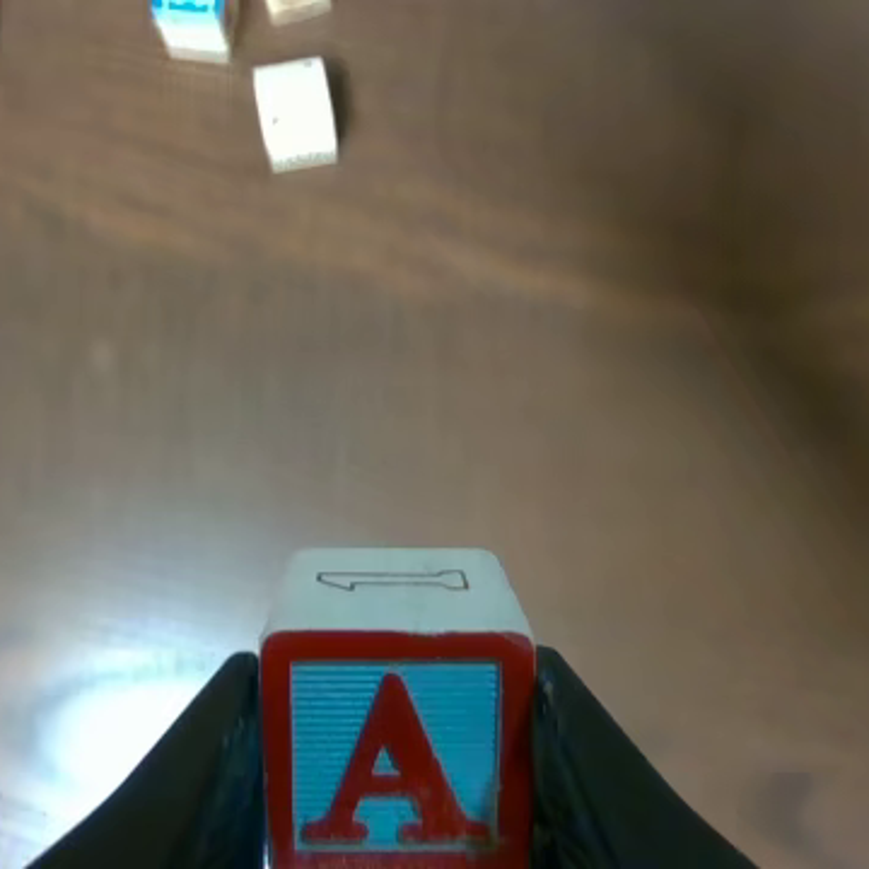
Measure longest side of the whitish block at pixel 288,83. [m] Digits only. Answer: 0.044
Would a 0.07 m slot accommodate the whitish block at pixel 288,83 widthwise? Reply YES or NO. Answer: YES
How distant is the whitish block at pixel 288,83 from the small pale cube at pixel 208,44? [m] Digits only. Answer: 0.054
From this vantage point, how far off is the small pale cube at pixel 208,44? [m] Digits only. Answer: 0.356
How far from the camera would you say the whitish block at pixel 288,83 is? [m] Digits only. Answer: 0.332
